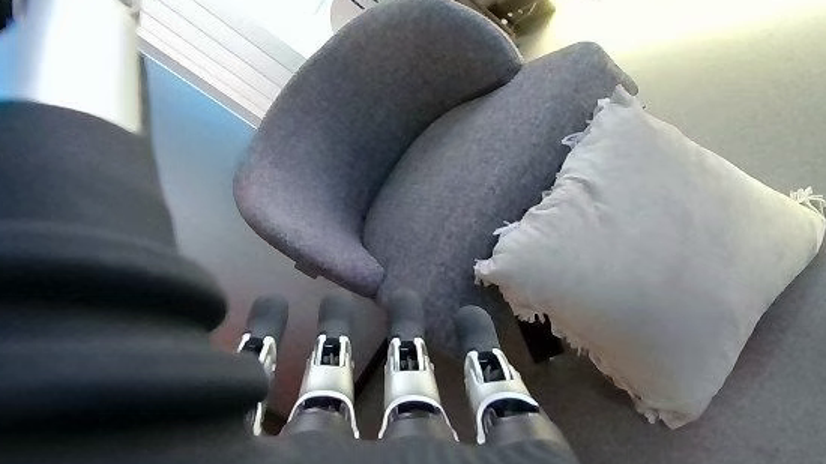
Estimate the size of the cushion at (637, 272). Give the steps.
True size ≈ 34.5 cm
Opposite edges: (581, 349), (721, 158)
Size in pixels = √((721 − 581)² + (349 − 158)²) = 237 px
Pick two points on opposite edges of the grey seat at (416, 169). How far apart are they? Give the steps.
True size ≈ 63.6 cm
Opposite edges: (357, 292), (489, 22)
Size in pixels = √((489 − 357)² + (292 − 22)²) = 301 px
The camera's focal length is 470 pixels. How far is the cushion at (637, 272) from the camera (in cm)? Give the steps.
Distance = focal length × true size / size in pixels = 470 × 34.5 / 237 = 68.4 cm
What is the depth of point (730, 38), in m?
1.14
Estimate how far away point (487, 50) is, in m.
1.04
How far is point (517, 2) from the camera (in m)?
2.02
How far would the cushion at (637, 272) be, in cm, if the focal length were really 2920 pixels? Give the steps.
Distance = focal length × true size / size in pixels = 2920 × 34.5 / 237 = 425.1 cm
